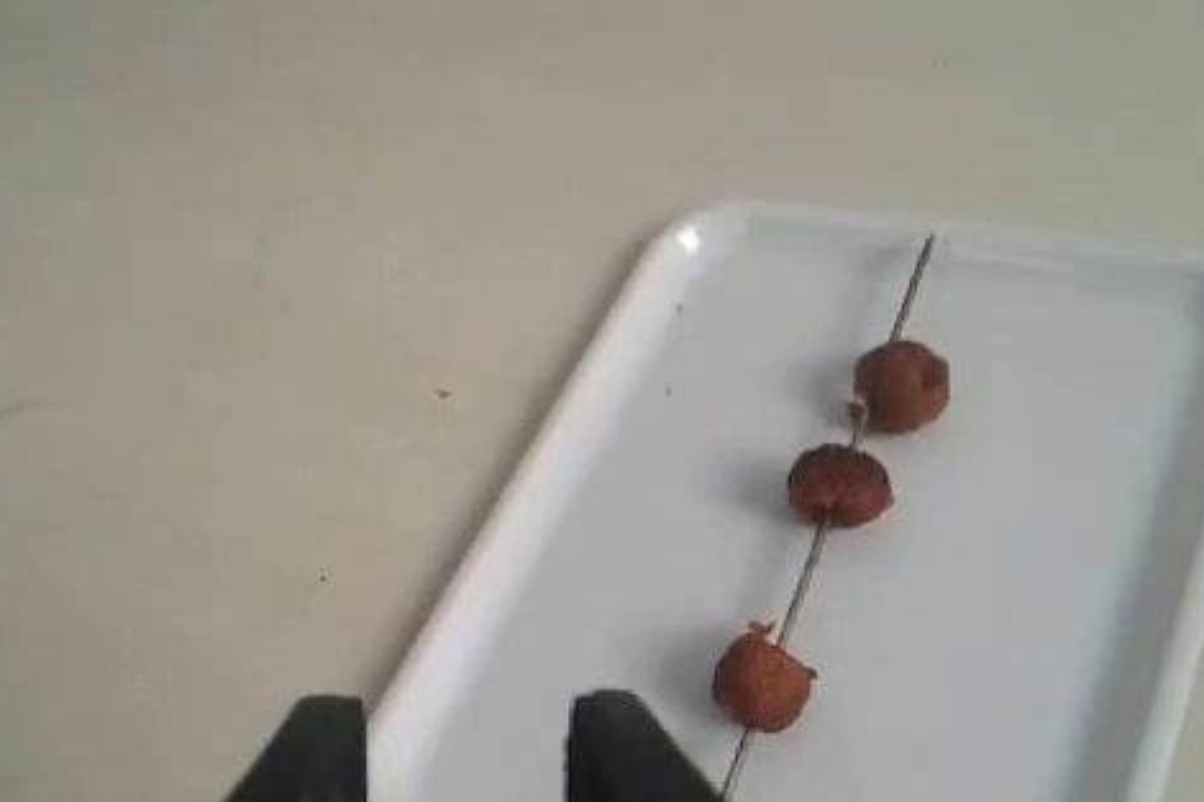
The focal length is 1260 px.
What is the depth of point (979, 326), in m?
0.396
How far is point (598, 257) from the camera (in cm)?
47.7
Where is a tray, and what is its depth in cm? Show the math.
Position in the image: (1002, 636)
Edge pixels: (497, 508), (1188, 689)
Apparent span = √((1188 - 497)² + (689 - 508)²) = 714 px
Physical span ≈ 19.6 cm
Distance = focal length × physical span / apparent span = 1260 × 19.6 / 714 = 34.6 cm
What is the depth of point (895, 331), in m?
0.400
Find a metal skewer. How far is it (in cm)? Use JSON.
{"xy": [900, 324], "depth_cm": 40.2}
